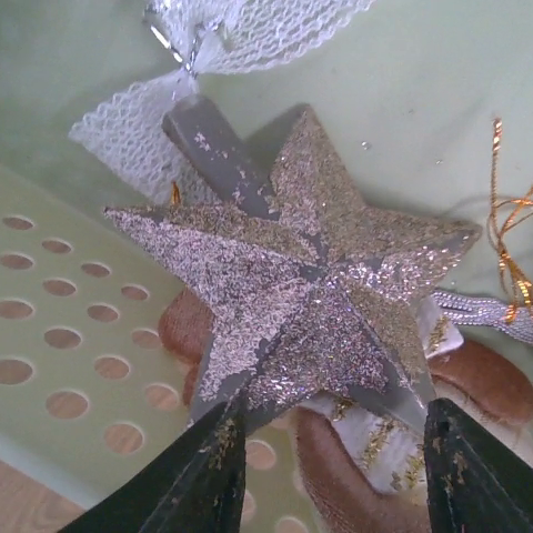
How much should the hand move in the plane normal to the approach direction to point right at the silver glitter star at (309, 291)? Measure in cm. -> 0.6 cm left, then 2.3 cm up
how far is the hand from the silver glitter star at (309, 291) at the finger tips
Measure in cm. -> 3.1 cm
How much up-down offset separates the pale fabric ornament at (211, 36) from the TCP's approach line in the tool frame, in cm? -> 7.9 cm up
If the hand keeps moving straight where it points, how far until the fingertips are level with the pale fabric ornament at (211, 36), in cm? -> 6.9 cm
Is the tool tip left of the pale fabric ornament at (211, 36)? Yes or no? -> No
